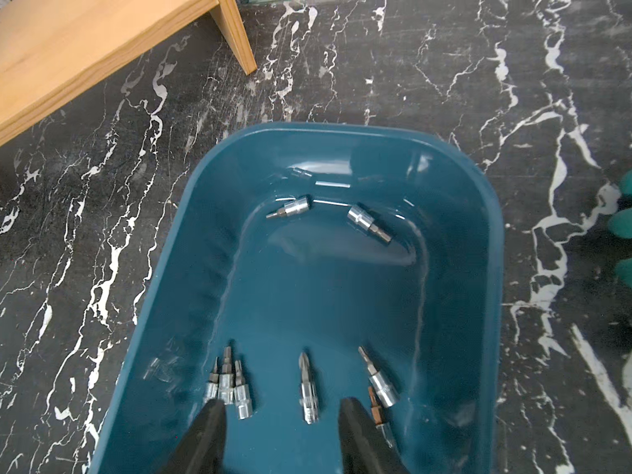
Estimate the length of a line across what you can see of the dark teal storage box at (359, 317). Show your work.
True size ≈ 17.2 cm
Endpoints: (142, 307), (499, 325)
Size in the image = √((499 - 142)² + (325 - 307)²) = 357 px
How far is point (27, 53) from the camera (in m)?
0.249
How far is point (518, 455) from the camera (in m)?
0.153
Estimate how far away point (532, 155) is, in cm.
19.5
